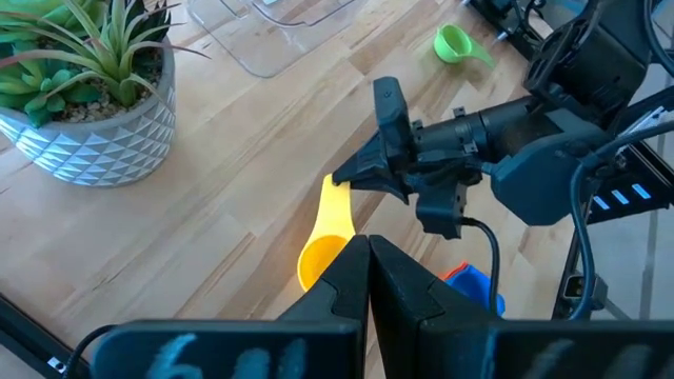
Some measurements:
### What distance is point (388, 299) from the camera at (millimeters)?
about 80 mm

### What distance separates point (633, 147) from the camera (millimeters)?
about 755 mm

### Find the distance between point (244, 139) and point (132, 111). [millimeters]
about 167 mm

